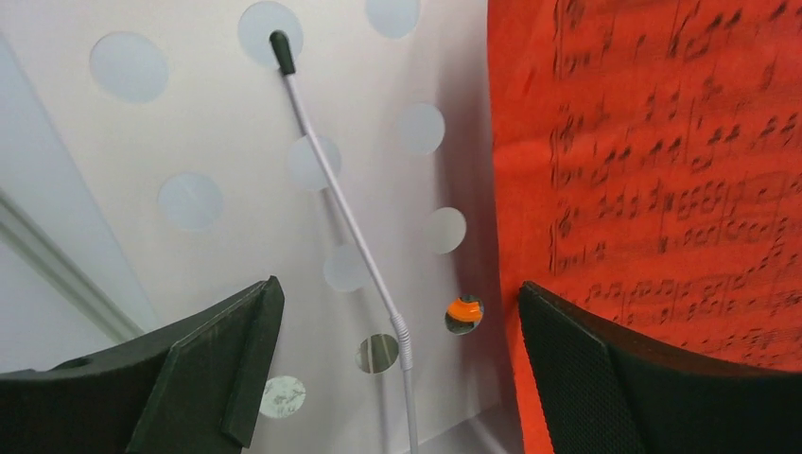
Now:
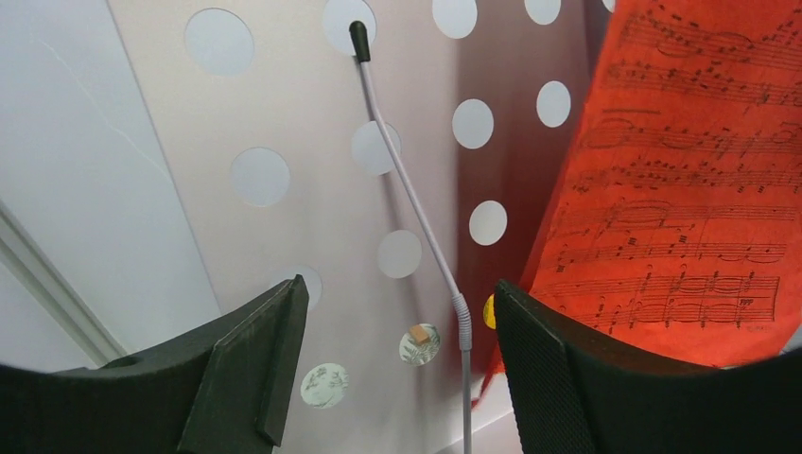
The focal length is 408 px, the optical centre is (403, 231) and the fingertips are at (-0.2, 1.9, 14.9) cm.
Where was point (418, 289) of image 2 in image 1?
[369, 303]
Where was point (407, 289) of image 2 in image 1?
[357, 303]
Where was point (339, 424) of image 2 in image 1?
[296, 432]
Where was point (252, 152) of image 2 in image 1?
[179, 178]
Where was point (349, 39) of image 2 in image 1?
[271, 51]
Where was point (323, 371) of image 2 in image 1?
[271, 385]
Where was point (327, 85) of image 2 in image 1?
[251, 103]
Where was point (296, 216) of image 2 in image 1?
[232, 236]
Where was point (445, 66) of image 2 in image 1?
[385, 72]
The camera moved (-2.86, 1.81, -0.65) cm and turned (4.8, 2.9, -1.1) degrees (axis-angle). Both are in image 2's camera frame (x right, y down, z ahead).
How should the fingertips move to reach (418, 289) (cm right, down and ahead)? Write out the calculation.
Same point in image 1: (369, 303)
Lens distortion: small
Without the rotation = (369, 303) rotated by (-4.8, -2.9, 1.1) degrees = (346, 338)
Shift in x = 346 - 418 = -72 px
Pixels from centre = 346 - 403 = -57 px
Depth = (focal length * move right - pixels from centre * move ahead) / shift = (408 * (-2.86) - (-57) * (-0.65)) / (-72) = (-1166.88 - 37.05) / (-72) = -1203.93 / (-72) = 16.7 cm
Right of the camera = (x - centre x) * depth / focal length = (418 - 403) * 16.7 / 408 = 0.6 cm
Down from the camera = (y - centre y) * depth / focal length = (289 - 231) * 16.7 / 408 = 2.4 cm
Offset = (right, down, depth) - fingertips = (0.6, 2.4, 16.7) - (-0.2, 1.9, 14.9) = (0.8, 0.5, 1.8) cm
Would closing now pinch that exact spot? maybe
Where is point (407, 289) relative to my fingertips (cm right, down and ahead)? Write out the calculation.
Same point in image 1: (357, 303)
Lens distortion: small
Without the rotation = (357, 303) rotated by (-4.8, -2.9, 1.1) degrees = (333, 338)
Shift in x = 333 - 407 = -74 px
Pixels from centre = 333 - 403 = -70 px
Depth = (focal length * move right - pixels from centre * move ahead) / shift = (408 * (-2.86) - (-70) * (-0.65)) / (-74) = (-1166.88 - 45.5) / (-74) = -1212.38 / (-74) = 16.4 cm
Right of the camera = (x - centre x) * depth / focal length = (407 - 403) * 16.4 / 408 = 0.2 cm
Down from the camera = (y - centre y) * depth / focal length = (289 - 231) * 16.4 / 408 = 2.3 cm
Offset = (right, down, depth) - fingertips = (0.2, 2.3, 16.4) - (-0.2, 1.9, 14.9) = (0.4, 0.4, 1.5) cm
Would closing now pinch that exact spot? maybe
